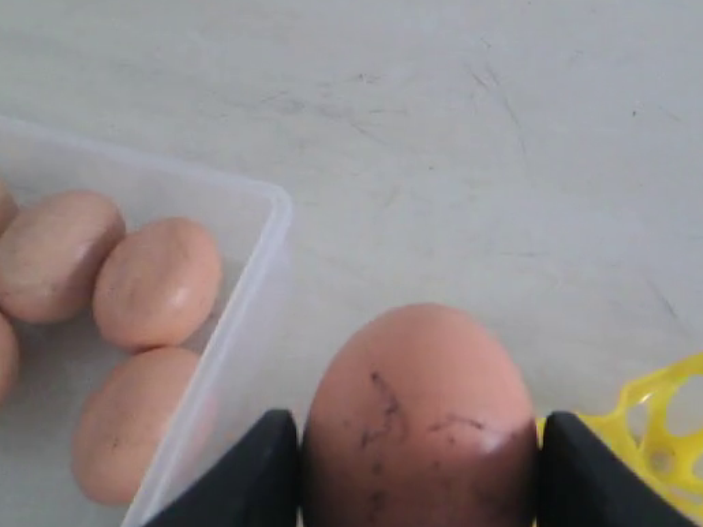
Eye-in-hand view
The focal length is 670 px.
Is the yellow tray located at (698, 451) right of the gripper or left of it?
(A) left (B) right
B
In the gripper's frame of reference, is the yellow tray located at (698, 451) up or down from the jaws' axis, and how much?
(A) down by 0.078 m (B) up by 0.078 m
A
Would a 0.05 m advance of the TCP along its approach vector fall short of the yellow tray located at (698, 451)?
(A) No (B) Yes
B
